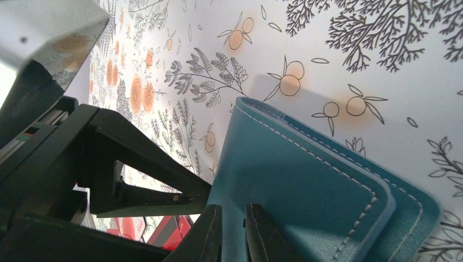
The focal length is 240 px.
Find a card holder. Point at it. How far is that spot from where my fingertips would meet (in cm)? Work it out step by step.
Where the fingertips would meet: at (237, 216), depth ≈ 9.5 cm
Card holder: at (327, 194), depth ≈ 7.3 cm
Ahead = object depth - fingertip depth = 7.3 - 9.5 = -2.2 cm
Right of the fingertips ≈ 2.8 cm
Down from the fingertips ≈ -1.5 cm
Straight-line distance = sqrt(ahead^2 + right^2 + down^2) = sqrt((-2.2)^2 + 2.8^2 + (-1.5)^2) = 3.9 cm
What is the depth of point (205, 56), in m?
0.153
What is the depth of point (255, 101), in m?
0.110
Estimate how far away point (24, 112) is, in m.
0.076
